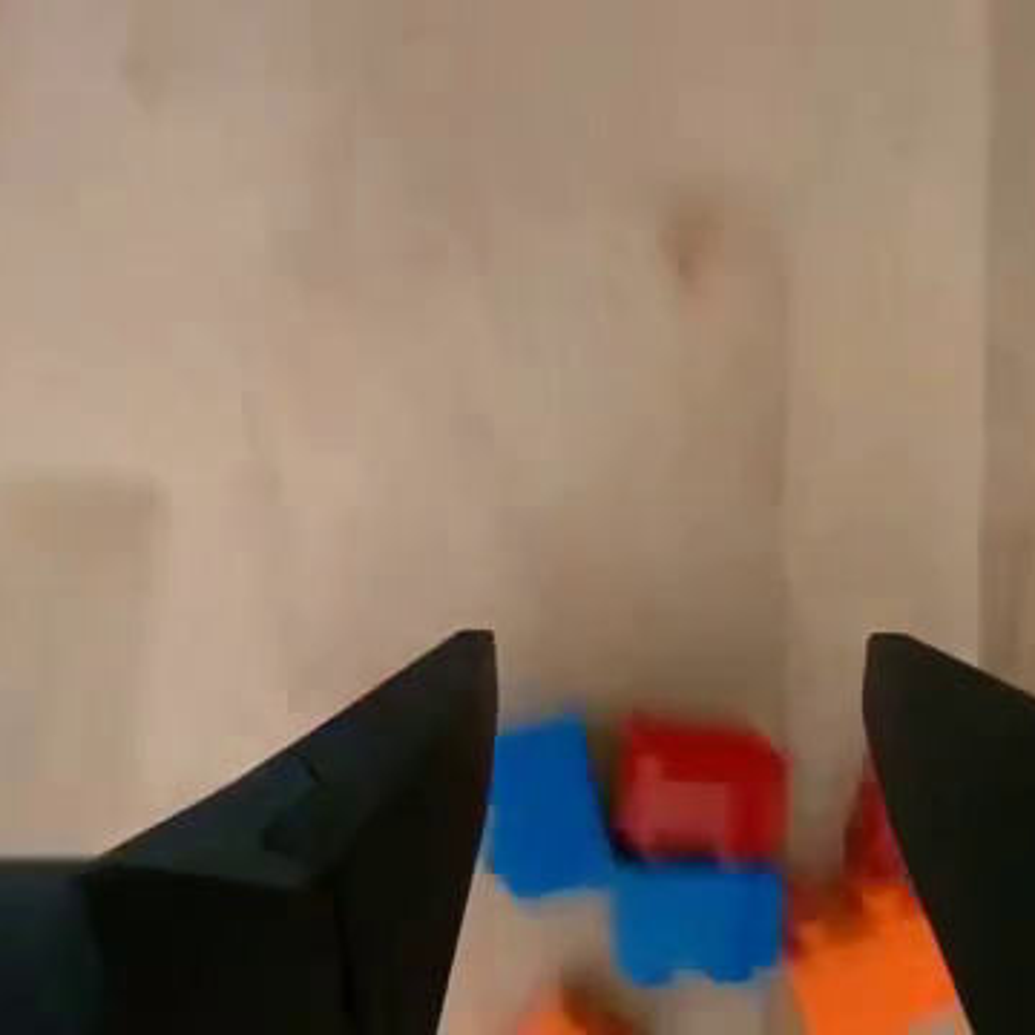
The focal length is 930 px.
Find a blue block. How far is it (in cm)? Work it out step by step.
Position in the image: (544, 835)
Edges: (523, 727), (556, 891)
Apparent size = √((556 - 523)² + (891 - 727)²) = 167 px
Actual size ≈ 3.5 cm
Depth = focal length · actual size / apparent size = 930 · 3.5 / 167 = 19.5 cm
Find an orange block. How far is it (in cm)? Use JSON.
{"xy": [869, 976], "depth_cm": 20.7}
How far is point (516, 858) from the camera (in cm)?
19.5
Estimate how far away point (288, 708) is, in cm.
21.5
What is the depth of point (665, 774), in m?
0.198
